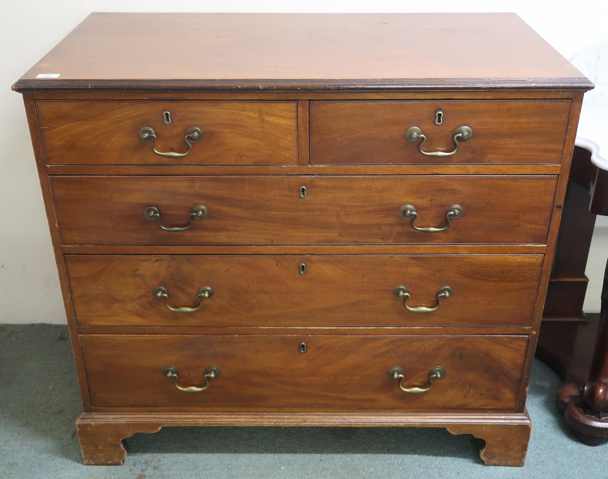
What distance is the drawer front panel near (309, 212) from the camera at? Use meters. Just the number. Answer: 1.84
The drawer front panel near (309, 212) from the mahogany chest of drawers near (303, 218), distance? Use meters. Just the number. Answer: 0.02
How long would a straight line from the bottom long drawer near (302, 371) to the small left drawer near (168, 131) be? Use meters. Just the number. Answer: 0.60
